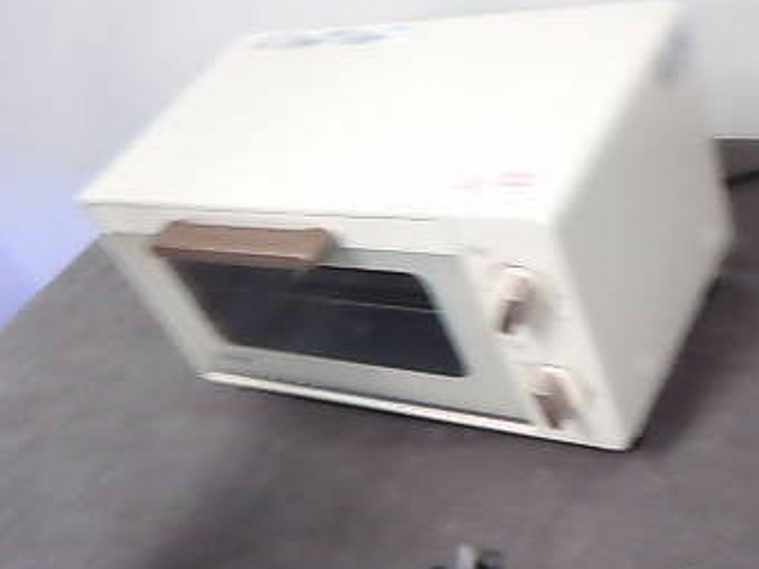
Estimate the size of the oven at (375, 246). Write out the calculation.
Real span ≈ 42.1 cm
Edges: (120, 267), (727, 218)
Span in the image = √((727 − 120)² + (267 − 218)²) = 609 px
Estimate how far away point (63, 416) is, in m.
0.854
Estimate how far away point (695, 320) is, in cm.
69.4
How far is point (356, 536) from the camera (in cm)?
65.6
